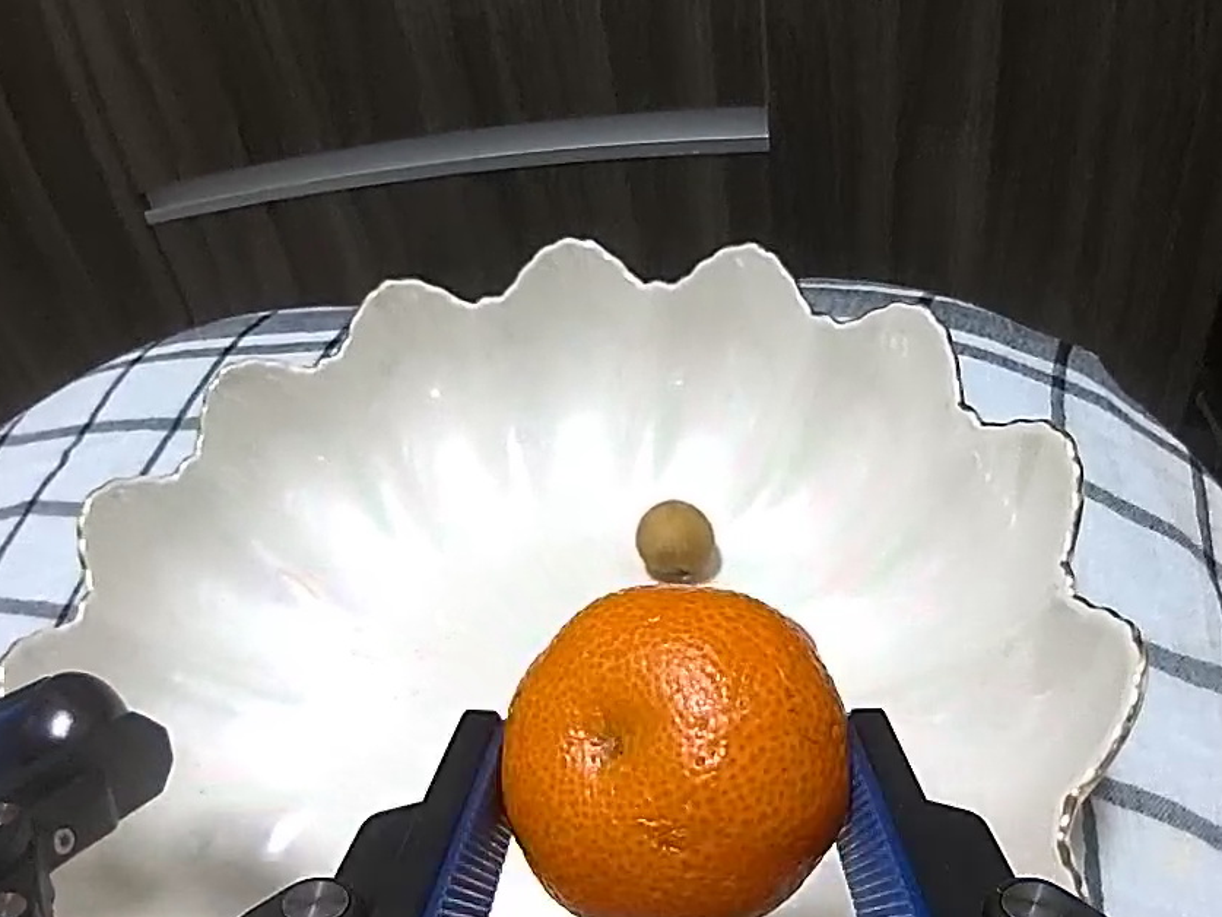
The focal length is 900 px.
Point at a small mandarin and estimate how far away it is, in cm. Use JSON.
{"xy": [678, 724], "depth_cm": 9.8}
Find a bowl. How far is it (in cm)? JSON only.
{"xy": [378, 527], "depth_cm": 29.1}
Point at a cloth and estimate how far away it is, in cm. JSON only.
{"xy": [1213, 844], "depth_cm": 19.0}
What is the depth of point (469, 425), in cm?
29.9
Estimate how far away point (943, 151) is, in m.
0.656
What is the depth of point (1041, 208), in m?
0.681
